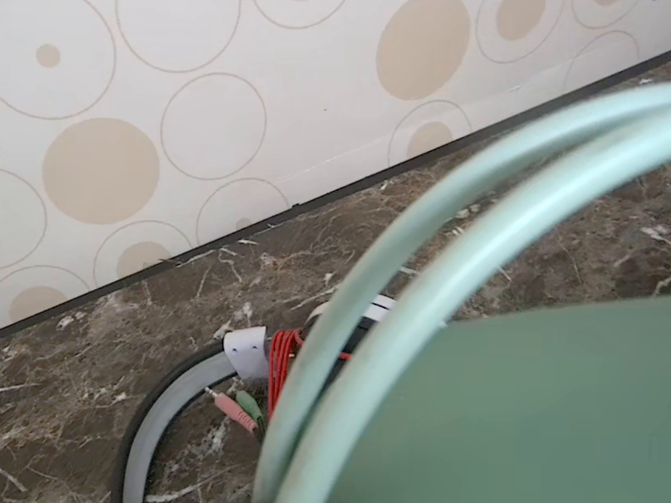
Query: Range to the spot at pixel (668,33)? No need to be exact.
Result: Approximately 69cm
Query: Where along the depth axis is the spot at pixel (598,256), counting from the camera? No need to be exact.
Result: Approximately 49cm
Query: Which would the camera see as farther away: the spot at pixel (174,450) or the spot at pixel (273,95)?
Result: The spot at pixel (273,95)
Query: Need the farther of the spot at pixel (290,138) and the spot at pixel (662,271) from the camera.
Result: The spot at pixel (290,138)
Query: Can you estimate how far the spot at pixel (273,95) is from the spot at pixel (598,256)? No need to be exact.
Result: Approximately 31cm
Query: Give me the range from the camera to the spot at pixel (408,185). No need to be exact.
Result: Approximately 57cm
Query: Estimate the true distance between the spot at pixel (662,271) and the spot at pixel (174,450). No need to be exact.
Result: Approximately 40cm
